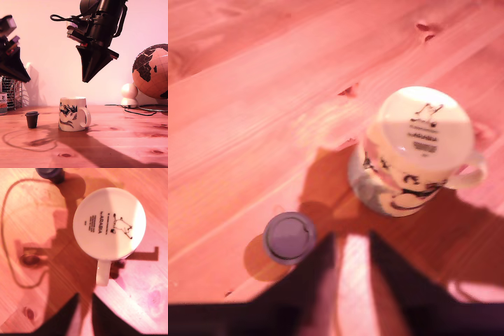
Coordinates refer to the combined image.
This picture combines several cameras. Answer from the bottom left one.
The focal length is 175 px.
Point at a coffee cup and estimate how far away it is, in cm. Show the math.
Position in the image: (110, 222)
Edges: (86, 252), (132, 195)
Apparent size = √((132 − 86)² + (252 − 195)²) = 73 px
Actual size ≈ 7.0 cm
Distance = focal length × actual size ÷ apparent size = 175 × 7.0 ÷ 73 = 16.8 cm
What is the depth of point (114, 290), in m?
0.25
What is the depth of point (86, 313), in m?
0.26
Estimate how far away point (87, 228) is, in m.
0.17
